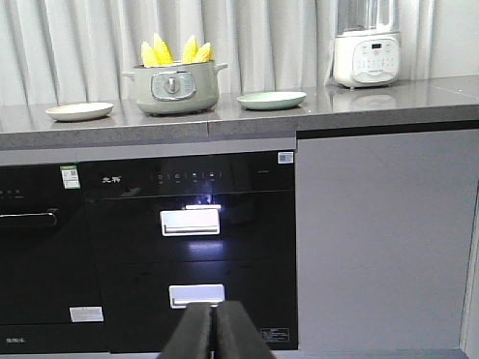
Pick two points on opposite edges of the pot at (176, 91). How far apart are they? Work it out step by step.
Actual size ≈ 13.9 cm
Edge pixels: (174, 63), (178, 113)
Apparent size = √((178 − 174)² + (113 − 63)²) = 50 px
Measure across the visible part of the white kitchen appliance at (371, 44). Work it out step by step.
Actual size ≈ 20.1 cm
Edge pixels: (335, 44), (399, 44)
Apparent size = 399 − 335 = 64 px
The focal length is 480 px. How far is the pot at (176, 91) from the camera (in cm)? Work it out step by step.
Depth = focal length × actual size / apparent size = 480 × 13.9 / 50 = 133.4 cm
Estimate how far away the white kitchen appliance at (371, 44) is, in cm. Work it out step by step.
Depth = focal length × actual size / apparent size = 480 × 20.1 / 64 = 150.8 cm
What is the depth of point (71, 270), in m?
1.440
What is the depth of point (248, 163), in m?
1.273
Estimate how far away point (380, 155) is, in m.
1.239
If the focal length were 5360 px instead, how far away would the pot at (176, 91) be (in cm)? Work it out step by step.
Depth = focal length × actual size / apparent size = 5360 × 13.9 / 50 = 1490.1 cm
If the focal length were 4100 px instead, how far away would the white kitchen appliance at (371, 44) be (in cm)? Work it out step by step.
Depth = focal length × actual size / apparent size = 4100 × 20.1 / 64 = 1287.7 cm
